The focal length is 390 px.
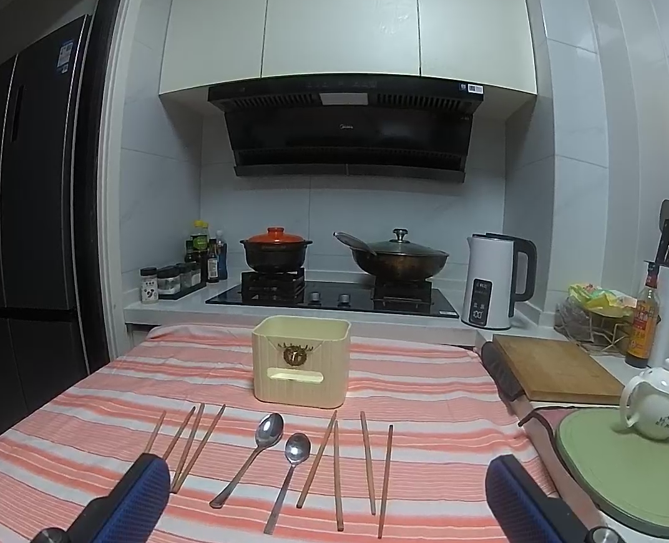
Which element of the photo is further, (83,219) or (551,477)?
(83,219)

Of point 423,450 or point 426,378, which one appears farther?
point 426,378

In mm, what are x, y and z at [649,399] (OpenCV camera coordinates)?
(439, 149, 375)

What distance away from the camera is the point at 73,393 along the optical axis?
0.609 m

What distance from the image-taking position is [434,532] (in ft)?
1.117

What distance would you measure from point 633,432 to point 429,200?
4.027ft

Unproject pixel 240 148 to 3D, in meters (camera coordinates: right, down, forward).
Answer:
(-0.357, -0.489, 1.415)

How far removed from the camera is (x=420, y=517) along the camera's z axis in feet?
1.202

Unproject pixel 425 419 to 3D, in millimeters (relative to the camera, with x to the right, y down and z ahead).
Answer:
(153, 242, 592)

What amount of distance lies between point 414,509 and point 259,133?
1.333 m

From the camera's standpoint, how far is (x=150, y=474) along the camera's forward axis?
86 mm

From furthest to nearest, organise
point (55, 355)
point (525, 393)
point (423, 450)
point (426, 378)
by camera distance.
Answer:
point (55, 355) → point (426, 378) → point (525, 393) → point (423, 450)

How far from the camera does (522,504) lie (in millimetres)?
78

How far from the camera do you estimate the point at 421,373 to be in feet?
2.575

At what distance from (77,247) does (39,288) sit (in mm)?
287

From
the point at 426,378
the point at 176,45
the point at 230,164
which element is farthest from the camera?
the point at 230,164

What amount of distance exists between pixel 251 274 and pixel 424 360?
68.5 centimetres

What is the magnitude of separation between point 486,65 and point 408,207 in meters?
0.666

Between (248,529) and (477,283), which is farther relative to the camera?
(477,283)

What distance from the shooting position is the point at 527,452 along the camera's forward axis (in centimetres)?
47.3

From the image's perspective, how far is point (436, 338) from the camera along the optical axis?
0.970 meters

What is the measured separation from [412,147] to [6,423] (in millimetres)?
2128

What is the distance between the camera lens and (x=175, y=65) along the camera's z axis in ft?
3.832
